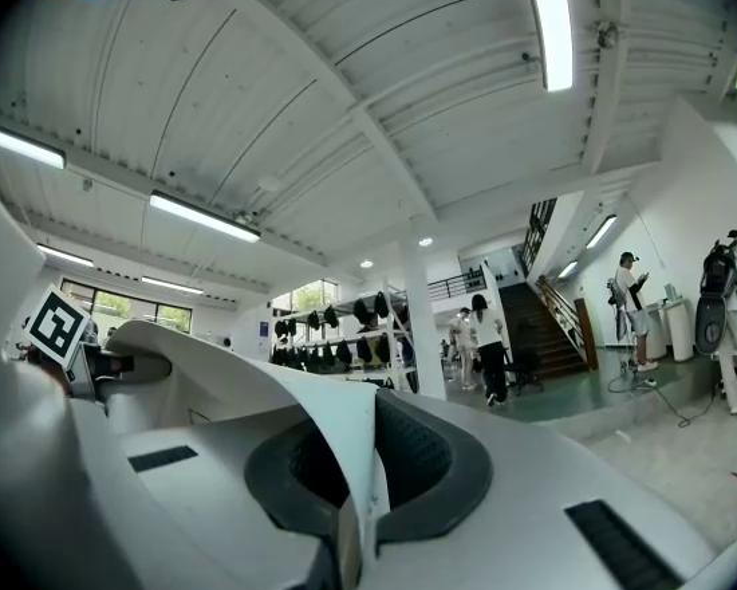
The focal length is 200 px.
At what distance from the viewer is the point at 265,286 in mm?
4261

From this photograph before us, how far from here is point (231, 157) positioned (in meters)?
1.401

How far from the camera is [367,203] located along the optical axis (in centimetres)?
220.8

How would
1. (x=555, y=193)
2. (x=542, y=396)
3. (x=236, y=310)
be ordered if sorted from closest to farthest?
(x=555, y=193) < (x=542, y=396) < (x=236, y=310)

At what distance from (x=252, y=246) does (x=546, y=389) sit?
4.808m

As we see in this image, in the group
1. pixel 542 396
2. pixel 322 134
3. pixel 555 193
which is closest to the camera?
pixel 322 134

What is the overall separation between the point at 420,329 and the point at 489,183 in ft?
6.099

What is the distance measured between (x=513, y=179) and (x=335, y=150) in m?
1.961

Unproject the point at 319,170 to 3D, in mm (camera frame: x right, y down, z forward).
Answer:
(-472, -1155, 1701)

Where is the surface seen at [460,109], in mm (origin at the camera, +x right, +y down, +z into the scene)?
(683, -1427, 1122)

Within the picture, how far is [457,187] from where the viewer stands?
1.974 m

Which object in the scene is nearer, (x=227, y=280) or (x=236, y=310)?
(x=227, y=280)

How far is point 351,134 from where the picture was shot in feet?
4.502

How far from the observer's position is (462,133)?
52.50 inches

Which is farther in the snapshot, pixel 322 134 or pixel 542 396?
pixel 542 396

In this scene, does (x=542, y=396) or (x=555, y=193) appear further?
(x=542, y=396)

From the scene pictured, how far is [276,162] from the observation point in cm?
155.7

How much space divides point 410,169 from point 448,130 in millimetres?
486

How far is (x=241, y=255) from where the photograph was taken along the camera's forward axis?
2.998 m

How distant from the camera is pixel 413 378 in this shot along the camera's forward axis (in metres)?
2.193

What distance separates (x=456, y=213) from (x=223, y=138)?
2481mm

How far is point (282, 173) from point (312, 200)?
1.545ft

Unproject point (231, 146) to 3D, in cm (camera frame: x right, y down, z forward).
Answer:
(-118.6, -123.4, 130.8)
